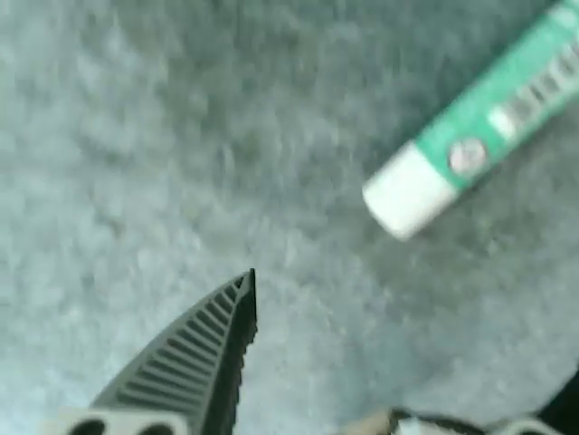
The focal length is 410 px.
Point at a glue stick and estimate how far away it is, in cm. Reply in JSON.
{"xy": [479, 136], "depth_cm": 11.6}
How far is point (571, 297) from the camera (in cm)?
18.3
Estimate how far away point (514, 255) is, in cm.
16.5
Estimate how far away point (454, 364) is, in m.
0.20
